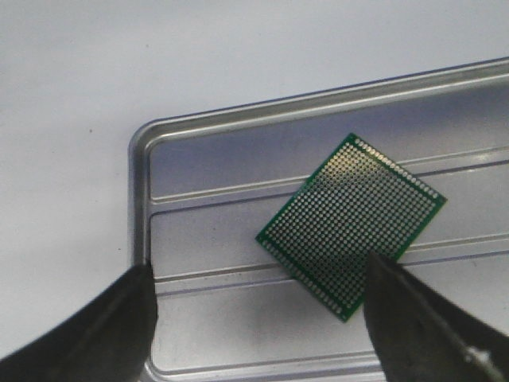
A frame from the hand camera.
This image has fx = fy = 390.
Q: What offset, measured in the gripper's frame, separates the fingertips from the grey ridged tray seen at column 207, row 126?
A: Left by 1.2in, up by 0.8in and forward by 5.3in
Q: Estimate how far the green circuit board seen at column 350, row 224 sits to the left or right of the gripper tips.
A: Right by 1.9in
Q: How far forward along the gripper's axis does the green circuit board seen at column 350, row 224 sit relative to the gripper's fingertips?
A: Approximately 3.4in
